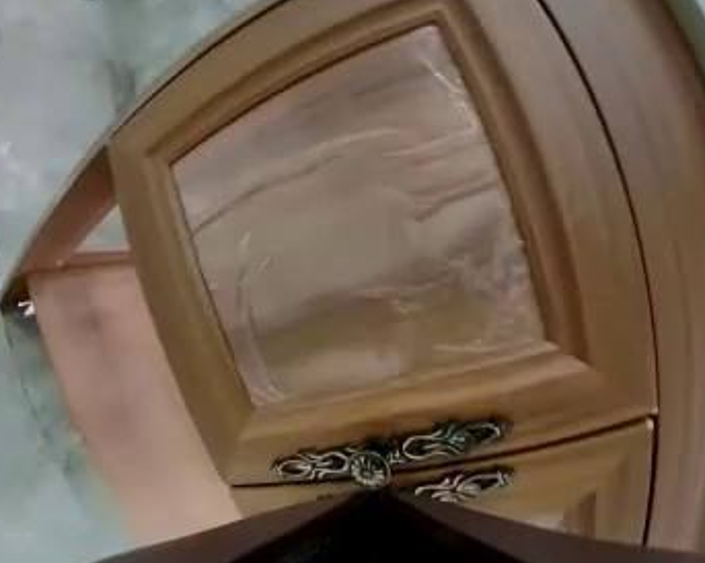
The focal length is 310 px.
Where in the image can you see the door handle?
(387, 451)

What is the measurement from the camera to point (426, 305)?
0.151 meters

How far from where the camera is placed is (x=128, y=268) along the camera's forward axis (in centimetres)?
44.3

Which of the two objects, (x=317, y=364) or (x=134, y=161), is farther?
(x=134, y=161)

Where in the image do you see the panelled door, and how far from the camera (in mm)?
[366, 218], 159 mm

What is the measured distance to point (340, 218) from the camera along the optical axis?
0.165 meters

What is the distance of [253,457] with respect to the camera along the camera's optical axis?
156 mm

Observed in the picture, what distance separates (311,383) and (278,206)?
9.8cm

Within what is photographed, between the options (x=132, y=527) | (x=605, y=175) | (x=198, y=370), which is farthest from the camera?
(x=132, y=527)

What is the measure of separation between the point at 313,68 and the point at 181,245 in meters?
0.122

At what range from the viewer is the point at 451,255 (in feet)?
0.492

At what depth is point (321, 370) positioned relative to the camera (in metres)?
0.153

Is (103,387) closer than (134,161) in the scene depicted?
No

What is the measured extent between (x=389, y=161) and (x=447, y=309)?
0.258 ft

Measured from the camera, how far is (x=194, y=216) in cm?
17.2

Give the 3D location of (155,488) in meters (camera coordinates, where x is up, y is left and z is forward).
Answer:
(-0.283, 0.294, 0.343)

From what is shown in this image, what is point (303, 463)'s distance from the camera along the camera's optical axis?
14.4 cm

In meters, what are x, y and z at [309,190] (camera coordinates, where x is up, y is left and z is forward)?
(0.049, 0.023, 0.168)

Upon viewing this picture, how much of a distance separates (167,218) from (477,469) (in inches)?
8.61
